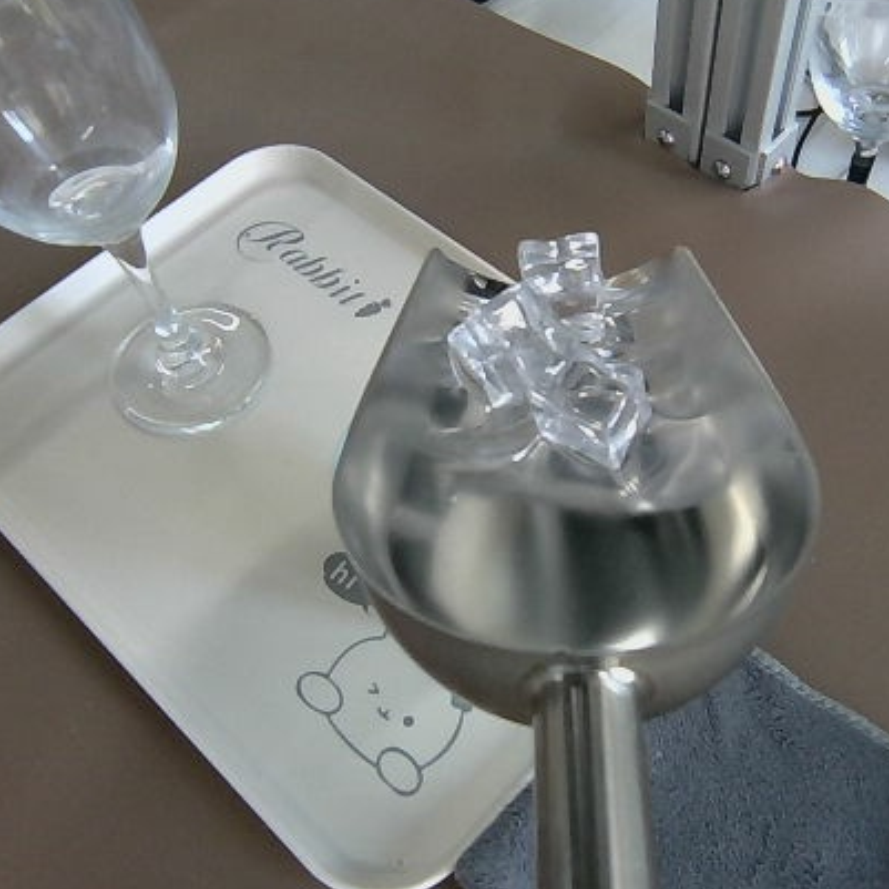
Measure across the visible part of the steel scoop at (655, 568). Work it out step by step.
Physical span: about 7.2 cm
Endpoints: (434, 674), (816, 492)
Apparent span = sqrt((816 - 434)^2 + (674 - 492)^2) = 423 px
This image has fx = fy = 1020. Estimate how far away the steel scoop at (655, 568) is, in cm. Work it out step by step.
Distance = focal length * physical span / apparent span = 1020 * 7.2 / 423 = 17.4 cm
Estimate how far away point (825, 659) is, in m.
0.363
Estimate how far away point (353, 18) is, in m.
0.564
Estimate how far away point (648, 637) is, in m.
0.155
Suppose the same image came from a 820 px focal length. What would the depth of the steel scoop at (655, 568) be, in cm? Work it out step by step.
Distance = focal length * physical span / apparent span = 820 * 7.2 / 423 = 14.0 cm
